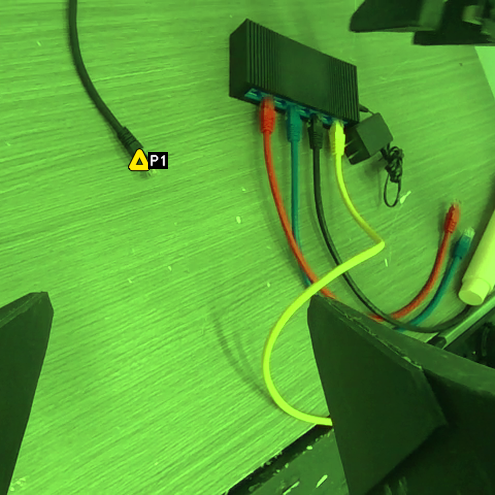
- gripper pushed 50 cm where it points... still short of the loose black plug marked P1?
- no
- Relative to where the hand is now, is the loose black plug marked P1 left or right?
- Left for the loose black plug marked P1.
